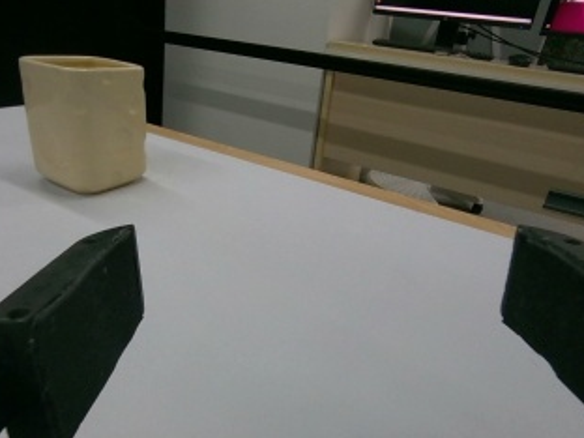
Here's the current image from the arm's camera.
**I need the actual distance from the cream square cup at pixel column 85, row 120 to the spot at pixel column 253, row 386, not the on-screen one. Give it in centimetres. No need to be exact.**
The straight-line distance between the cream square cup at pixel column 85, row 120 and the spot at pixel column 253, row 386 is 26 centimetres.

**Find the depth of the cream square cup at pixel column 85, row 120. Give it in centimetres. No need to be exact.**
The cream square cup at pixel column 85, row 120 has a depth from the camera of 33 centimetres.

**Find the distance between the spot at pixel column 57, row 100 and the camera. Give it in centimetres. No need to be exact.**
The spot at pixel column 57, row 100 sits 32 centimetres from the camera.

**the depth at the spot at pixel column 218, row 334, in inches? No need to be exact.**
Looking through the camera, the spot at pixel column 218, row 334 is about 9 inches away.

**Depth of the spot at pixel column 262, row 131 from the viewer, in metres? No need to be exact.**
From the viewpoint of this photo, the spot at pixel column 262, row 131 is 1.67 metres away.

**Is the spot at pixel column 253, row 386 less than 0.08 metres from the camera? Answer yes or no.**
No.

